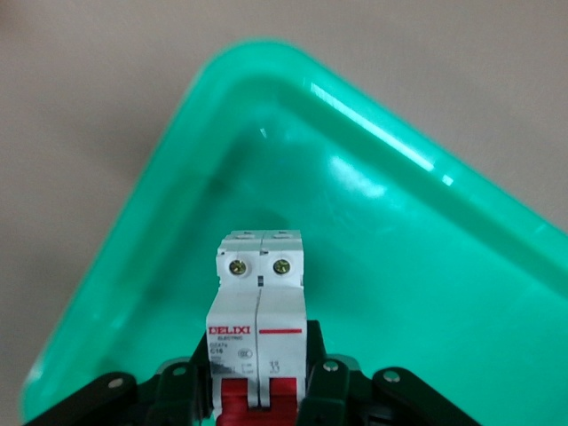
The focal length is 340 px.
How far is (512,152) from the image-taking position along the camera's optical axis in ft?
0.613

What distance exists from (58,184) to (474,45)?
0.242 metres

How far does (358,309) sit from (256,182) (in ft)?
0.317

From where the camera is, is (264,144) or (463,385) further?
(463,385)

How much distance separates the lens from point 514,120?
0.183m

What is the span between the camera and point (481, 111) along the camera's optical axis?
183 millimetres

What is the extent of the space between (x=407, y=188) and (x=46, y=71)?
207 mm

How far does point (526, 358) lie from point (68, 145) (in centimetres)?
29.9

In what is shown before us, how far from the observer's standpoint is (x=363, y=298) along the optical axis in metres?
0.204

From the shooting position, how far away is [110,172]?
0.196 meters

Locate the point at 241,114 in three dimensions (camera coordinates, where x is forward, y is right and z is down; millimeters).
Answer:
(184, -24, -54)

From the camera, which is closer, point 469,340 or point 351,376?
point 351,376

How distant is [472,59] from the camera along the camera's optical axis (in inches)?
7.01

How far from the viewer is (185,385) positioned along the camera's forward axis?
107 mm

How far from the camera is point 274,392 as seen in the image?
0.132 metres

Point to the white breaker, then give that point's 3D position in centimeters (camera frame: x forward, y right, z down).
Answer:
[259,293], at (14.6, -1.1, 3.4)

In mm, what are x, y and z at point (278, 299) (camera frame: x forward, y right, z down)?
(141, -3, 35)

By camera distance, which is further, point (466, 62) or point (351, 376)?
point (466, 62)
